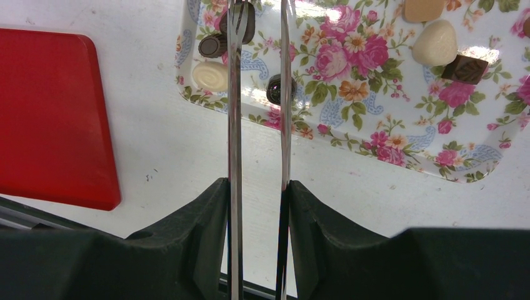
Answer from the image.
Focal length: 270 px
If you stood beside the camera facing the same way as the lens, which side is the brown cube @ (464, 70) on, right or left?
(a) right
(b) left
a
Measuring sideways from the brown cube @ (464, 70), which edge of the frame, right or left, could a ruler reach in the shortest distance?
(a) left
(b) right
b
